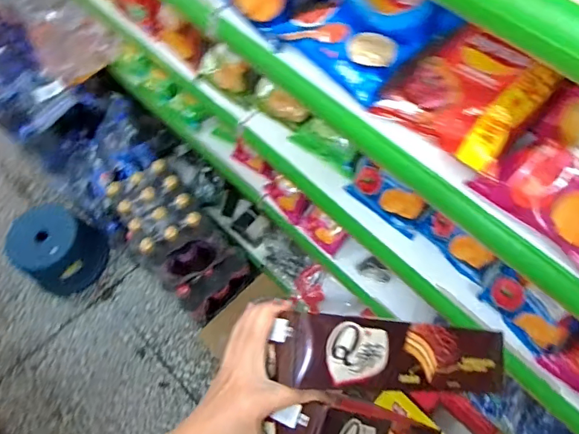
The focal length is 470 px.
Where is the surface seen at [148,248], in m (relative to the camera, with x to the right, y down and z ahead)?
(-0.332, 0.073, 1.133)

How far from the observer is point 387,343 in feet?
1.31

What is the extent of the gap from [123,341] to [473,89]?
1.40 metres

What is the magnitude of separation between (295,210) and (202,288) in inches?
17.50

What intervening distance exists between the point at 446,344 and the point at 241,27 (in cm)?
47.8

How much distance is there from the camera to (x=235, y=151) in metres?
1.21

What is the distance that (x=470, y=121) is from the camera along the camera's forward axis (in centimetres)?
47.4

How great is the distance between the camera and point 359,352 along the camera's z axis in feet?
1.27

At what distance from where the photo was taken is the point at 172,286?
1339mm

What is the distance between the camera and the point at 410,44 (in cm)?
52.8

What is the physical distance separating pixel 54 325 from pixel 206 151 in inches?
31.73

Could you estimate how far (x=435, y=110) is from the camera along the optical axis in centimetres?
49.2

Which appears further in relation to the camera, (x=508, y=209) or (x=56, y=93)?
(x=56, y=93)

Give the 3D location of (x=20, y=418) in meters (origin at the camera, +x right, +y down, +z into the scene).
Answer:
(-0.801, 0.598, 1.455)

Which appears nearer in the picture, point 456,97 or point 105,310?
point 456,97

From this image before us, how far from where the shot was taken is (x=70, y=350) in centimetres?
155.6

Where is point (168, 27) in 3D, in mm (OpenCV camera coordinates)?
(-237, -375, 931)

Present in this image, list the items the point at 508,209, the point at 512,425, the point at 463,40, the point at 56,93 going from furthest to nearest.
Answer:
the point at 56,93 > the point at 512,425 > the point at 463,40 > the point at 508,209

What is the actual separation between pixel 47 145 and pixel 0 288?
1.875 feet

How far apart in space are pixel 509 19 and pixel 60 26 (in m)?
1.37

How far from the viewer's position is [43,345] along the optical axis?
1551 mm

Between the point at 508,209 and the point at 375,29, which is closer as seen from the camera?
the point at 508,209

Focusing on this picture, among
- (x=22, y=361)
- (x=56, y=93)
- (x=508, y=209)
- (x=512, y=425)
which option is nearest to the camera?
(x=508, y=209)
